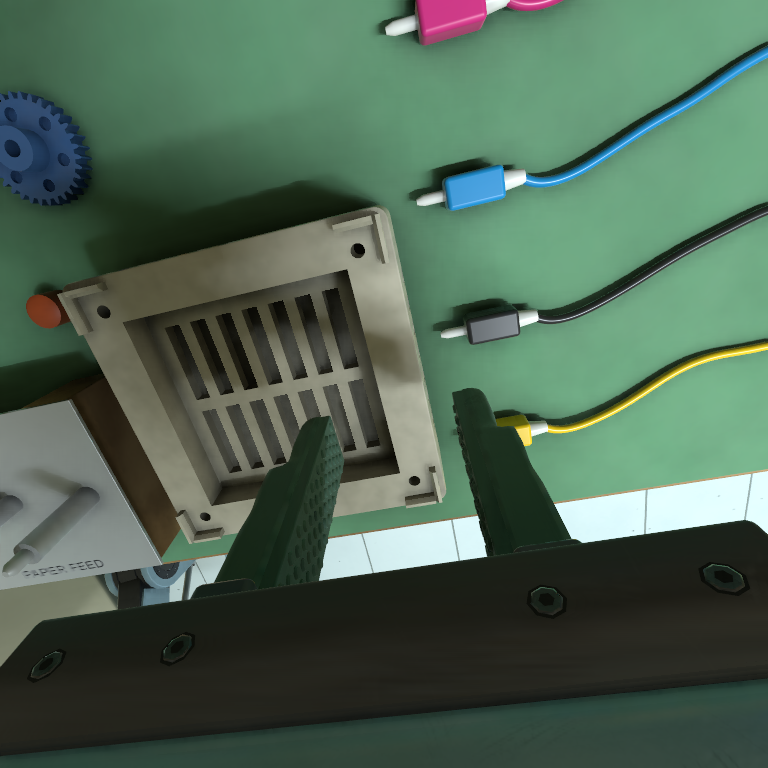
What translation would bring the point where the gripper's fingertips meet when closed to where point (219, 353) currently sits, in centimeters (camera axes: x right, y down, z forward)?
(-7.8, -2.9, 3.9)

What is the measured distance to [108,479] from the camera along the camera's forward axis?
0.21 meters

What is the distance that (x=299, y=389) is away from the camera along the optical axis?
0.20m

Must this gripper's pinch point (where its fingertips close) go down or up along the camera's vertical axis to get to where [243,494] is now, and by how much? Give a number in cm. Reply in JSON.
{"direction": "down", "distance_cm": 3.9}

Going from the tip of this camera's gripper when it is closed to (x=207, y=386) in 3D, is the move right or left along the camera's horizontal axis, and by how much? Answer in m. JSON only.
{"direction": "left", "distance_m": 0.086}

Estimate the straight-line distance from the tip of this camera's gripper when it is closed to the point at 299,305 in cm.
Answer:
7.2

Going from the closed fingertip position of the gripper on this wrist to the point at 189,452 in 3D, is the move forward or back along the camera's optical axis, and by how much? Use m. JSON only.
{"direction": "forward", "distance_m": 0.046}

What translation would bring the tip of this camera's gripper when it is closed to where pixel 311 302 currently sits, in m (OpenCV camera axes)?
(-0.036, -0.051, 0.034)

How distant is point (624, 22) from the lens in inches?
6.30

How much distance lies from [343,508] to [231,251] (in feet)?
0.41

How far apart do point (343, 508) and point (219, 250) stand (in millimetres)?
126

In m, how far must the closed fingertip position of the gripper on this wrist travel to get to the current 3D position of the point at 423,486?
0.06

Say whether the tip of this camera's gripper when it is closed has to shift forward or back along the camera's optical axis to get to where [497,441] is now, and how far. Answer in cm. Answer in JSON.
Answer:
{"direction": "back", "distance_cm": 4.2}

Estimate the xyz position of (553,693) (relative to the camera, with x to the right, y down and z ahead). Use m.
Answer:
(0.018, 0.032, 0.044)

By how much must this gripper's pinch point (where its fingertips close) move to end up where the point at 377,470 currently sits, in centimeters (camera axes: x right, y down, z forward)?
(-0.7, 2.6, 5.0)

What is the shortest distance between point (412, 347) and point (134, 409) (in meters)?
0.12

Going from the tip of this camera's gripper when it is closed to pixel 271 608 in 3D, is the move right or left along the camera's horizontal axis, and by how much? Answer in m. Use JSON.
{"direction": "left", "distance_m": 0.021}

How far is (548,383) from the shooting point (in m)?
0.22

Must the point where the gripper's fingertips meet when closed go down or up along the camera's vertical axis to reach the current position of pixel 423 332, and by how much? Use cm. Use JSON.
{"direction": "up", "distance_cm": 4.1}

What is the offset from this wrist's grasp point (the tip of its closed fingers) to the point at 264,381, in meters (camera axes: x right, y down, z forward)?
(-0.059, -0.017, 0.043)
